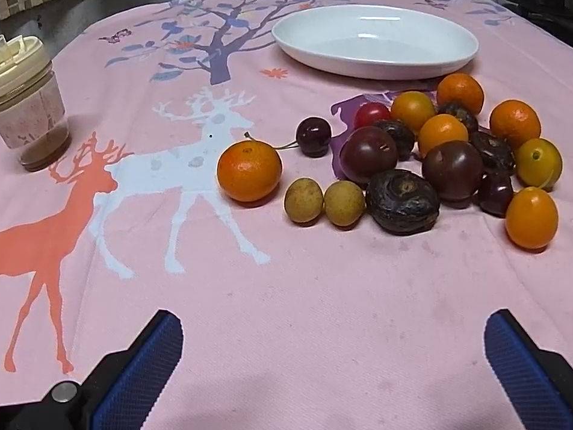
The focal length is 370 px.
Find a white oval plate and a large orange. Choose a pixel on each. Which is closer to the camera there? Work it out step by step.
White oval plate: pixel (366, 41), depth ≈ 46.2 cm
Large orange: pixel (248, 167), depth ≈ 22.9 cm
Compare the depths: 22.9 < 46.2
Answer: large orange
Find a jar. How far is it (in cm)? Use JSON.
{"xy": [31, 80], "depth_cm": 23.5}
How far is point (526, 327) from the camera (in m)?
0.17
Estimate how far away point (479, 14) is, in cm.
57.5
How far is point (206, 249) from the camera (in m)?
0.22
